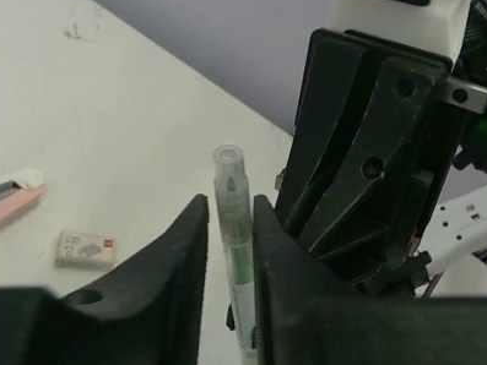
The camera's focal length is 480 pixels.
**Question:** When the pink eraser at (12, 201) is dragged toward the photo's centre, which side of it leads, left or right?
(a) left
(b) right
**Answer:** b

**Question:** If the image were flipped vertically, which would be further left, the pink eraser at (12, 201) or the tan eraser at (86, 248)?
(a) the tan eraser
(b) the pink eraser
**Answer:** b

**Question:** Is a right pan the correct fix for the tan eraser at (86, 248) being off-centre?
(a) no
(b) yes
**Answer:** a

